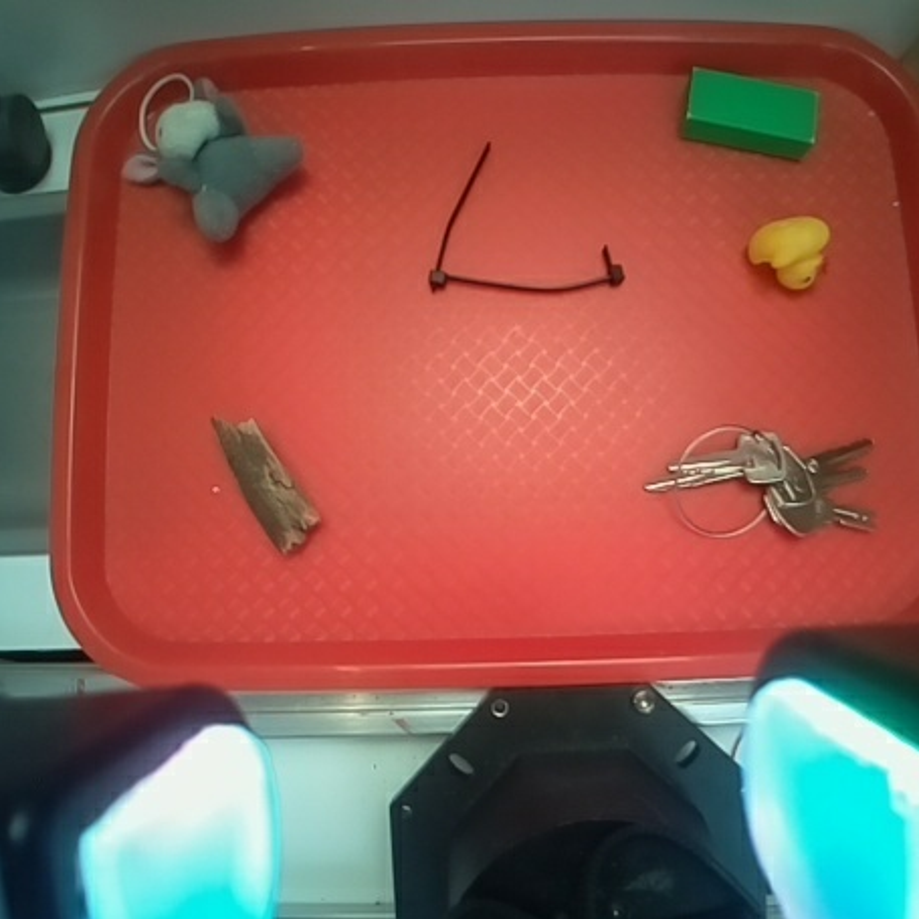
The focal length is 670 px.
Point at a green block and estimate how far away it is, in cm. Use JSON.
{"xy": [738, 112], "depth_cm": 30.4}
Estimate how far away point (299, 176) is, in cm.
31.4
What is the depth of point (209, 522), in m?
0.30
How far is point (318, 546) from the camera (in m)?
0.30
